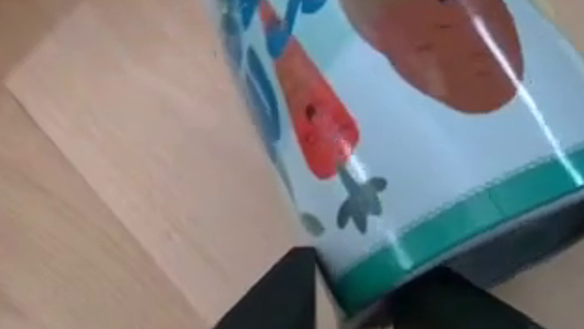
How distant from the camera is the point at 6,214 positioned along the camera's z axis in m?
0.180

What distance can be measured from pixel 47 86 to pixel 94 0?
0.103 ft

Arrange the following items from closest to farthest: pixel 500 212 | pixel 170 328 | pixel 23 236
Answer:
1. pixel 500 212
2. pixel 170 328
3. pixel 23 236

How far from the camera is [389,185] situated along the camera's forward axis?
86 mm

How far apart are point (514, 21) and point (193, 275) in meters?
0.103

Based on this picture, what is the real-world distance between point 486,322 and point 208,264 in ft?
0.316

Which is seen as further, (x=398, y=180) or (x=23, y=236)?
(x=23, y=236)

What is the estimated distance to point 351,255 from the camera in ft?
0.294

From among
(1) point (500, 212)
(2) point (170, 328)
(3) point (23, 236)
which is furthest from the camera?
(3) point (23, 236)

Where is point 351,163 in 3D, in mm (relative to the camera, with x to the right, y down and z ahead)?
(9, 0, 90)

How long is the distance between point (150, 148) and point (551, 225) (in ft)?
0.362

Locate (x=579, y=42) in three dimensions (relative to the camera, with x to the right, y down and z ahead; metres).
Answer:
(0.072, -0.031, 0.151)

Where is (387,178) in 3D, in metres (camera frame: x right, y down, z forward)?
(0.014, 0.002, 0.087)

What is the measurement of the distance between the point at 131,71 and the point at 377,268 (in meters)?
0.123

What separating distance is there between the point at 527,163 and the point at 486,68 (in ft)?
0.050

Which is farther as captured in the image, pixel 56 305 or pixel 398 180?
pixel 56 305

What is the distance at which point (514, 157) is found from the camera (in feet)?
0.267

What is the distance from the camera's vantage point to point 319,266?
0.098 metres

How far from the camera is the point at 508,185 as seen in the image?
8.0 cm

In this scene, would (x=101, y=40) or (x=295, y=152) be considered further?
(x=101, y=40)

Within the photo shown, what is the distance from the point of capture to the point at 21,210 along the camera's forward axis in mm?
179

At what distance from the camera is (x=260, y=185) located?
16.2cm

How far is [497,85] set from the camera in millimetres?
85
